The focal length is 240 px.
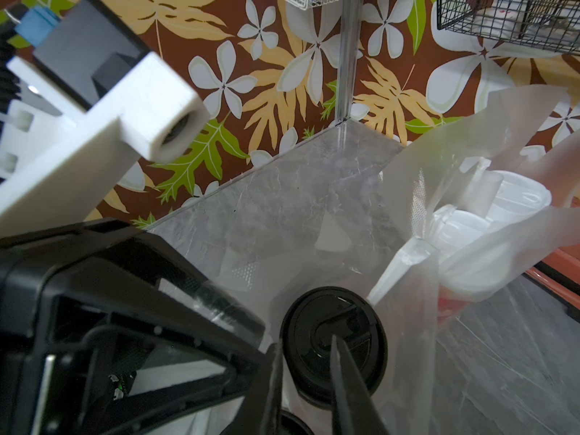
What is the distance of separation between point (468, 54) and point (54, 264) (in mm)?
656

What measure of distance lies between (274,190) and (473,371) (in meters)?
0.456

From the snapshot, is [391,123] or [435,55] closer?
[435,55]

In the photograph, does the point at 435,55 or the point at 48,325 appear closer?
the point at 48,325

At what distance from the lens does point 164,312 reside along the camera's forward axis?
91mm

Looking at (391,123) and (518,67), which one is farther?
(391,123)

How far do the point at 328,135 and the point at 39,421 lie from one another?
69.7 cm

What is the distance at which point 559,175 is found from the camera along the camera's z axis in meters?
0.258

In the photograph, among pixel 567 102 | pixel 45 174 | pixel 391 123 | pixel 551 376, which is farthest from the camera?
pixel 391 123

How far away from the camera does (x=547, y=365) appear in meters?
0.315

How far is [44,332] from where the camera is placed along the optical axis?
0.075 metres

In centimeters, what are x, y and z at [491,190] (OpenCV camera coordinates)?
(20.8, -2.6, 24.3)

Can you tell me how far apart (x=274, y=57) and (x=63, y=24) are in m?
0.547

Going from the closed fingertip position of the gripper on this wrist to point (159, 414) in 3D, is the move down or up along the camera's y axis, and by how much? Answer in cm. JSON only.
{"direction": "down", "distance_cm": 2.0}

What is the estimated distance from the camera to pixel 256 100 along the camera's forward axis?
0.584 metres

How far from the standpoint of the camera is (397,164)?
0.224 m

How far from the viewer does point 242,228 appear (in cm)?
50.6

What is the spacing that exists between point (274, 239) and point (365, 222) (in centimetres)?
18.6

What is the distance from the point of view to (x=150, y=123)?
0.295 ft

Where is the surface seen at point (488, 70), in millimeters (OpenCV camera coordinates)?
(383, -265, 453)

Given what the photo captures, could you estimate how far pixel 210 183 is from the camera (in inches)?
24.99

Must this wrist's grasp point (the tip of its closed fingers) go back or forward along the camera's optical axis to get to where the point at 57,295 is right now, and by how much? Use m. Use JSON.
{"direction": "back", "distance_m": 0.021}

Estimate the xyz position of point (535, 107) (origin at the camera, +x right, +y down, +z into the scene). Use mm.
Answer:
(248, -104, 235)

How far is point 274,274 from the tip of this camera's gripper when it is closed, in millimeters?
342

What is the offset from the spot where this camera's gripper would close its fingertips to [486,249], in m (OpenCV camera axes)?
(0.152, -0.027, 0.093)

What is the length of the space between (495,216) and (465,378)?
209 millimetres

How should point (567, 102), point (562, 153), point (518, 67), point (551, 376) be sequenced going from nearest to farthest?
point (562, 153) → point (551, 376) → point (567, 102) → point (518, 67)
